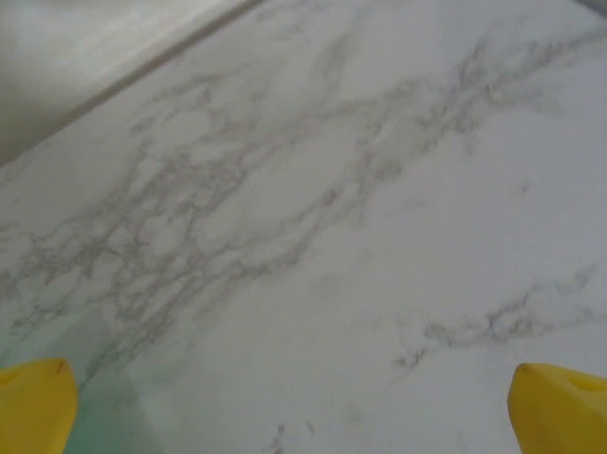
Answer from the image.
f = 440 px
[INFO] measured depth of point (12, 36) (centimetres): 37
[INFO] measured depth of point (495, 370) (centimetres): 20
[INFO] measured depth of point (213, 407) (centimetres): 23
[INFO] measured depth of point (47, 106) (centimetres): 43
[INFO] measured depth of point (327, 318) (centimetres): 23
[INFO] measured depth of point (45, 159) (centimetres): 41
